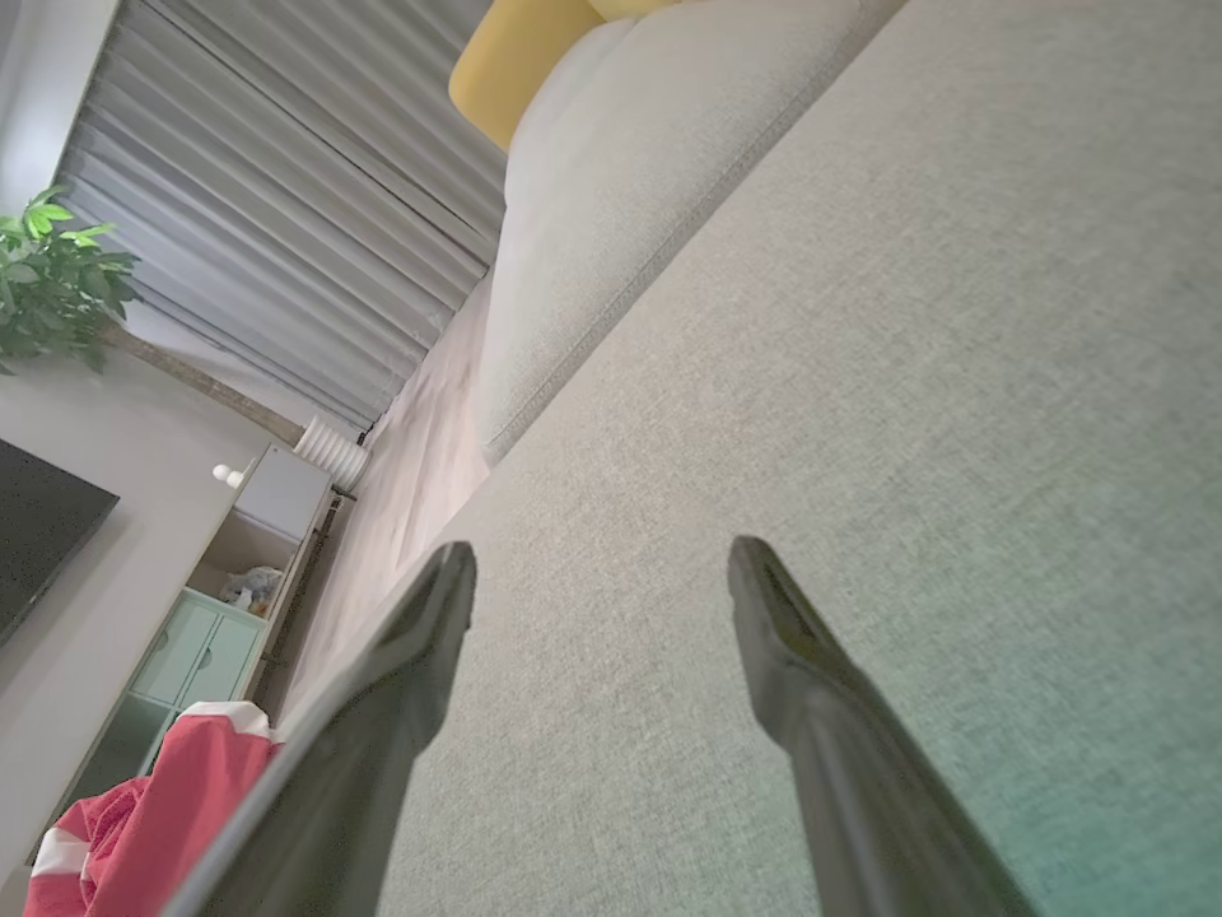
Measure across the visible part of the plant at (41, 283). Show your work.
Real size: about 72.2 cm
Opposite edges: (39, 194), (44, 356)
Size in the image = sqrt((44 - 39)^2 + (356 - 194)^2) = 162 px
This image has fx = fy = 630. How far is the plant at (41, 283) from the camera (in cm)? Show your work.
Distance from the camera = focal length * real size / size in the image = 630 * 72.2 / 162 = 280.8 cm
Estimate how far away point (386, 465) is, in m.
3.002
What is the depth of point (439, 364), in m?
3.250
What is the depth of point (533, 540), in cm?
30.9
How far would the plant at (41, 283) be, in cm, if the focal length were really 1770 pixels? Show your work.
Distance from the camera = focal length * real size / size in the image = 1770 * 72.2 / 162 = 788.9 cm
